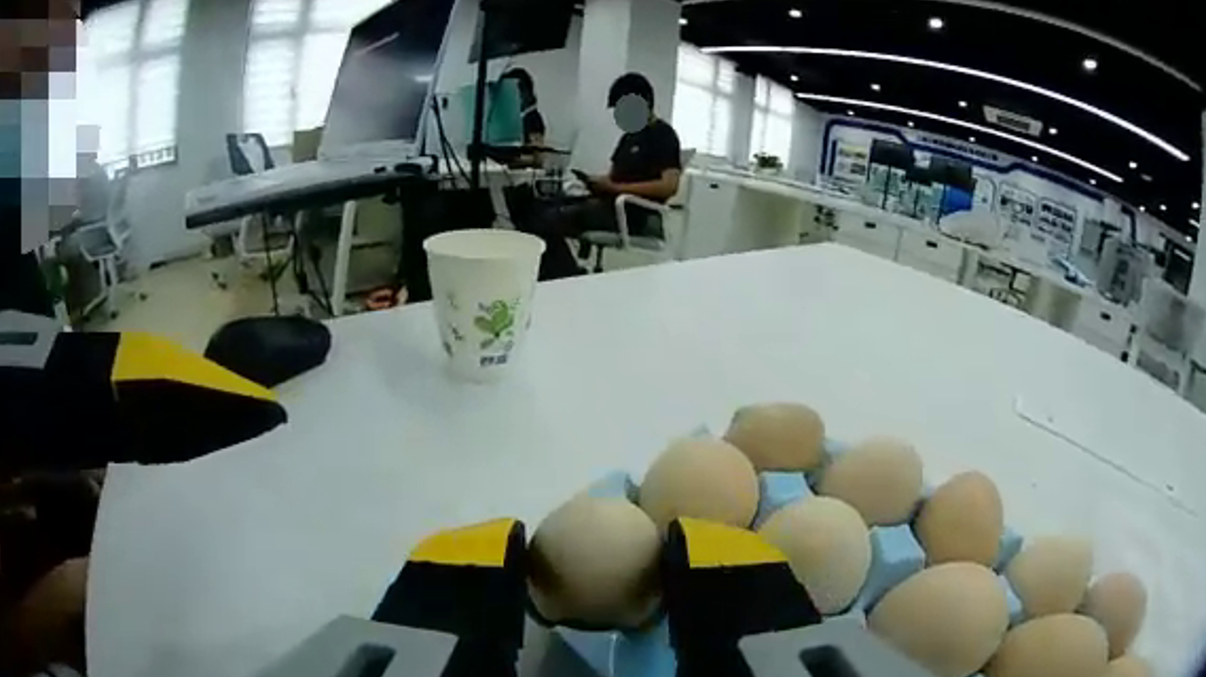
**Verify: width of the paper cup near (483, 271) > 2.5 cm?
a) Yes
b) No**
a

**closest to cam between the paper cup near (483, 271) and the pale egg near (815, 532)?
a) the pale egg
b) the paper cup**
a

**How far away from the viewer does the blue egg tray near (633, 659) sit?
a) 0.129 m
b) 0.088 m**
b

